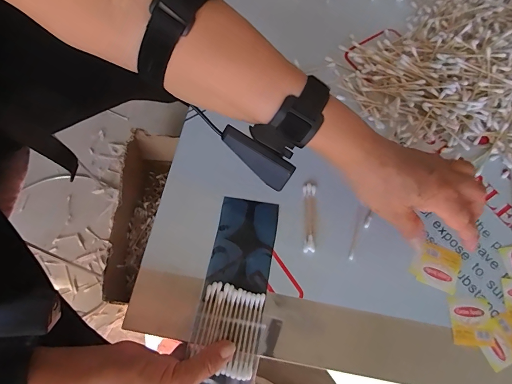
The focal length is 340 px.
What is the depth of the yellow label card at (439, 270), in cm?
34.7
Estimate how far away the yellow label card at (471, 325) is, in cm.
33.1
